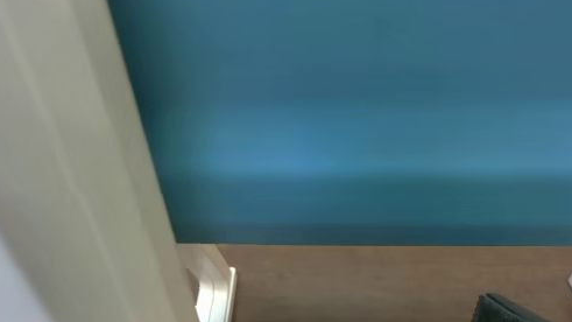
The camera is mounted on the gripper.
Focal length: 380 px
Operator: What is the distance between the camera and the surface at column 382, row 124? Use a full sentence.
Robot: The estimated depth of the surface at column 382, row 124 from the camera is 71 mm.
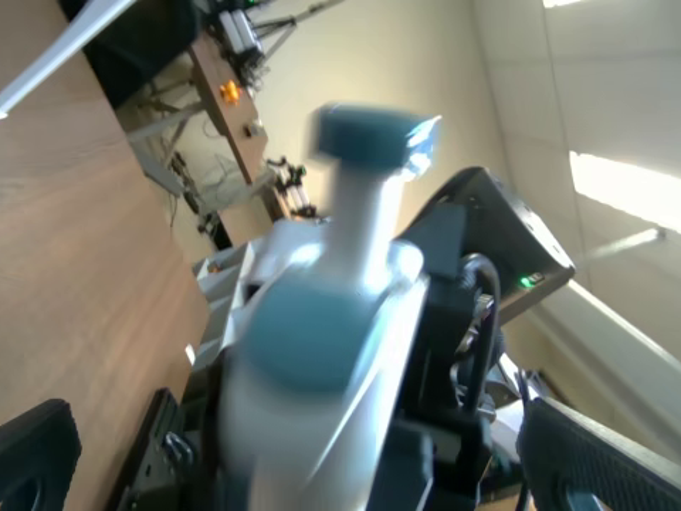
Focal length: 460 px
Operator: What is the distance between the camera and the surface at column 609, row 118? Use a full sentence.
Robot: The estimated depth of the surface at column 609, row 118 from the camera is 3186 mm.
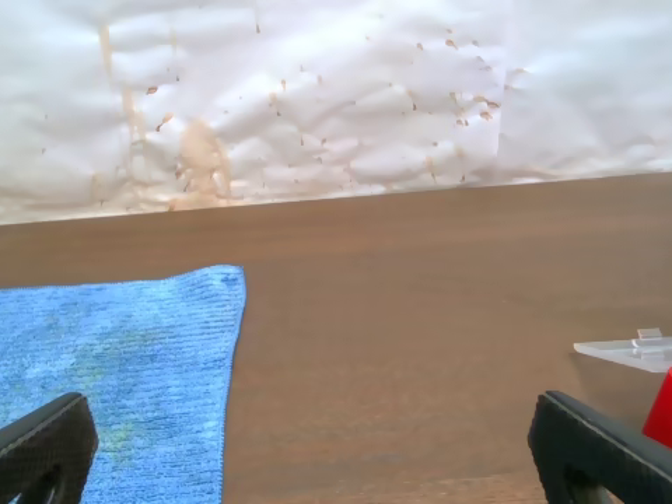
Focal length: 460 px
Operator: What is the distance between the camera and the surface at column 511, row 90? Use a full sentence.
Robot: The estimated depth of the surface at column 511, row 90 from the camera is 582 mm.
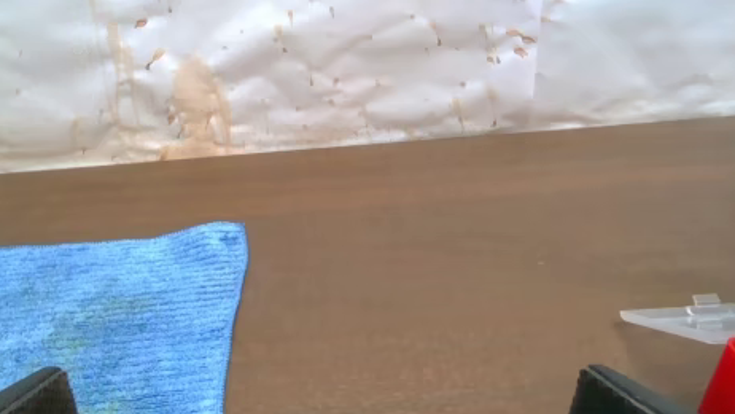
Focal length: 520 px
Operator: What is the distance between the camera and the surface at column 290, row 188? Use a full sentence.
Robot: The estimated depth of the surface at column 290, row 188 from the camera is 526 mm.
